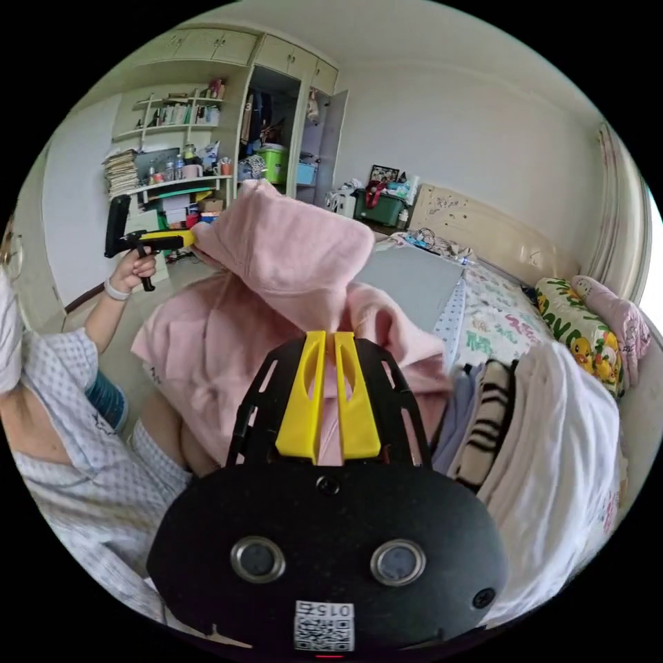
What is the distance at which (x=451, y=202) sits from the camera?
1.689 metres

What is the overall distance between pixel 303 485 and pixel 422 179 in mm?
2843

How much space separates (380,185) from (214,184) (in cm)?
193.1

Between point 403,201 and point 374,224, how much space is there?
1.502 feet

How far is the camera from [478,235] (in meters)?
1.671

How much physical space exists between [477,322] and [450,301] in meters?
0.149

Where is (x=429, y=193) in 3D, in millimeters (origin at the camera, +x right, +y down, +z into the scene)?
(1186, -1714, 1771)

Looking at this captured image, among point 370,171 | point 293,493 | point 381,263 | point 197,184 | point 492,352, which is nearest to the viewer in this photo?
point 293,493

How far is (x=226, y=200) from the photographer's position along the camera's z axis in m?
1.771

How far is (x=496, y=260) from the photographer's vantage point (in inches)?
65.41

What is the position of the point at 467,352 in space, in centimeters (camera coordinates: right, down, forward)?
(40.3, 5.1, 48.1)

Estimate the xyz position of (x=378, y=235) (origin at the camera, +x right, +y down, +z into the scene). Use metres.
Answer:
(0.517, -1.074, 1.886)

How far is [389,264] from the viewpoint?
0.968 meters

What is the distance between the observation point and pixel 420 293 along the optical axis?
0.727 m

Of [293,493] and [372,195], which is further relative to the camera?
[372,195]

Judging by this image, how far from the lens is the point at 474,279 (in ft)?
3.774

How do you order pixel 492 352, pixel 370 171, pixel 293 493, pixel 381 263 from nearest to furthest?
pixel 293 493 → pixel 492 352 → pixel 381 263 → pixel 370 171

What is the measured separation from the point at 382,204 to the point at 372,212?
15.4cm

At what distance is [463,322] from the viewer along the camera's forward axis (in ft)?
1.999

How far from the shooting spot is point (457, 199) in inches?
64.35

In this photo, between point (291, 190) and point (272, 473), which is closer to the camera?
point (272, 473)

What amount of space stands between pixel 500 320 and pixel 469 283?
0.463m

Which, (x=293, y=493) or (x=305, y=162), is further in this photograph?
(x=305, y=162)
